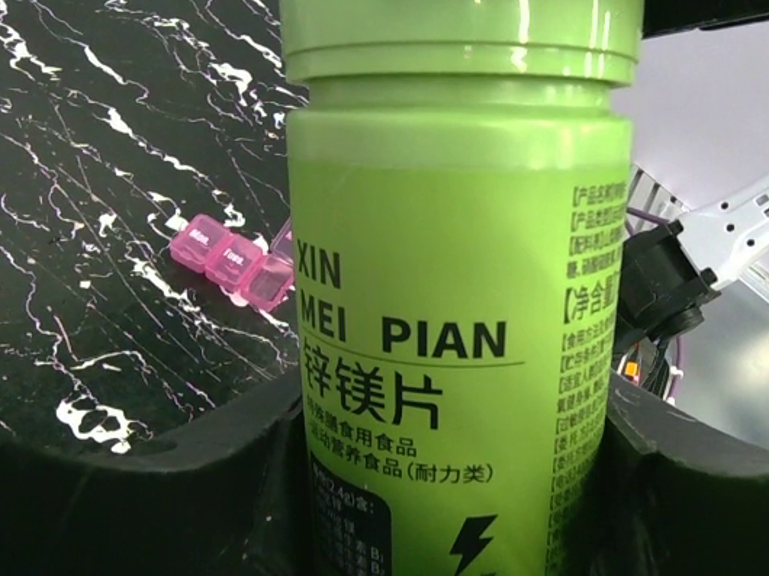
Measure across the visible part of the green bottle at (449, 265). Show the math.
True size ≈ 4.4 cm
Endpoints: (296, 265), (618, 265)
Apparent size = 618 - 296 = 322 px
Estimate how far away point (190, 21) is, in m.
0.56
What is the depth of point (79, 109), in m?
0.45
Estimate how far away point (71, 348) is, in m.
0.36
